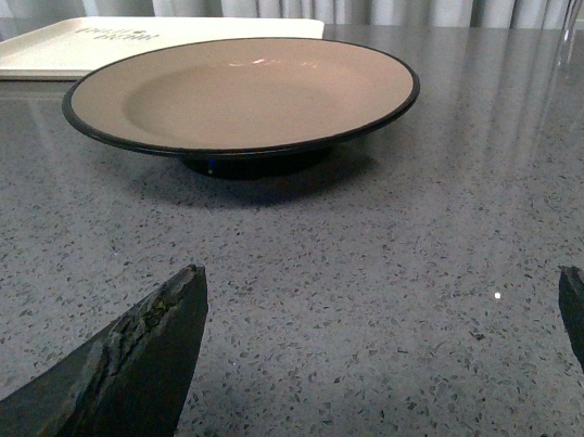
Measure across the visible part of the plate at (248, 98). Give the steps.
Actual size ≈ 21.1 cm
Edges: (64, 112), (418, 85)
Size in pixels = √((418 − 64)² + (112 − 85)²) = 355 px
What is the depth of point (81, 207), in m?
0.240
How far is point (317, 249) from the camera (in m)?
0.209
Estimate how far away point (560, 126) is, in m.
0.349
